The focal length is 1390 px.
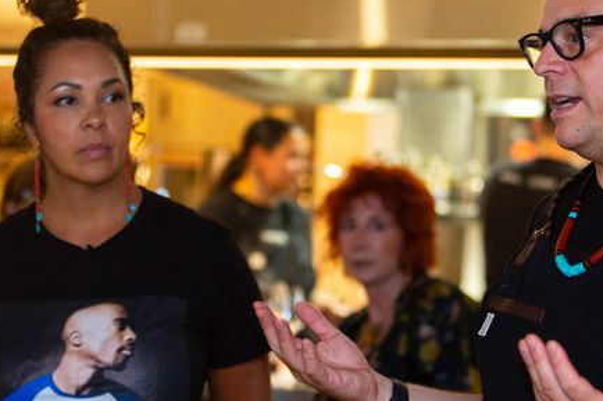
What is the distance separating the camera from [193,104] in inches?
376

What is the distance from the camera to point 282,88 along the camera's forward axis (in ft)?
25.8

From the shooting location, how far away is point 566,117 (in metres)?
1.68

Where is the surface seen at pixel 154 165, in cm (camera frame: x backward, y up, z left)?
(-773, 19, 81)

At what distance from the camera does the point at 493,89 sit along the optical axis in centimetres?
834

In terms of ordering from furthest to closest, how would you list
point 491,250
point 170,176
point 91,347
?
point 170,176, point 491,250, point 91,347

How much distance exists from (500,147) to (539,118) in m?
2.80

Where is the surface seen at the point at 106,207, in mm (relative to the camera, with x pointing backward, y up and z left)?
(-2291, -11, 318)

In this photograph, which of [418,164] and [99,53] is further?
[418,164]

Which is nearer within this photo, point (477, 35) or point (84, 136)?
point (84, 136)

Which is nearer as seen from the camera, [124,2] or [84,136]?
[84,136]

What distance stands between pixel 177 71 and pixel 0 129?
355cm

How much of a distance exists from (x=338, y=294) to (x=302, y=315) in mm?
5726

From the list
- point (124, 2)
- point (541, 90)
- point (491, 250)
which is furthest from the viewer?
point (541, 90)

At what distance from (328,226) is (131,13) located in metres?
2.88

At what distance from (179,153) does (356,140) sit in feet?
3.98

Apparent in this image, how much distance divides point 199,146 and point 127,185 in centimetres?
723

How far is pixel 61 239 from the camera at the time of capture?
2286 millimetres

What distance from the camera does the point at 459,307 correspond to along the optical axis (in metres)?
3.19

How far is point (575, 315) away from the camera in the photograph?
165 centimetres

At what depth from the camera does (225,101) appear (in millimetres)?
9836

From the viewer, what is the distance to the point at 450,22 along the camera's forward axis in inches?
234

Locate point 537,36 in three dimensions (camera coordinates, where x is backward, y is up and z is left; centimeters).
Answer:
(-175, 21, -30)
